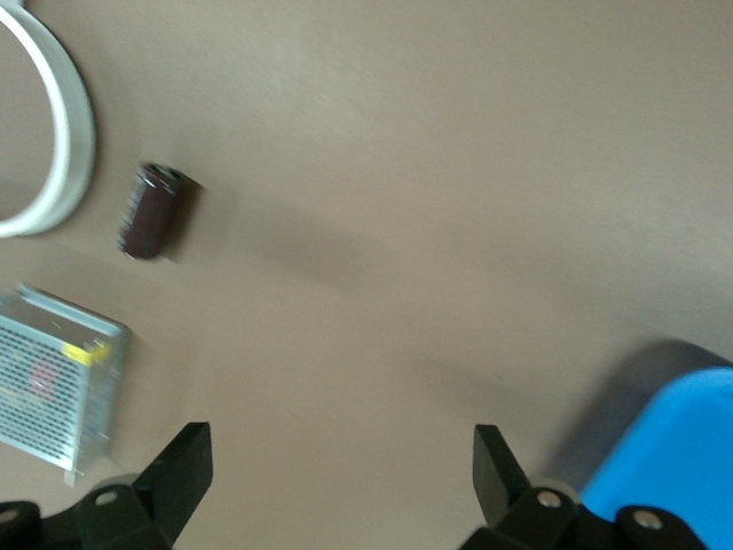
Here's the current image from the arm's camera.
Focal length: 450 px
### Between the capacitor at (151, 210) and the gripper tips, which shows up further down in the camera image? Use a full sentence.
In the camera image, the gripper tips appear further down.

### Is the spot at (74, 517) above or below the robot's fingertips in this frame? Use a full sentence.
In the frame, the spot at (74, 517) is below the robot's fingertips.

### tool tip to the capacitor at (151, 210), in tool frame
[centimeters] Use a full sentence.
The gripper-frame move from the fingertips to the capacitor at (151, 210) is 13.3 centimeters to the left, 9.7 centimeters up and 13.4 centimeters forward.

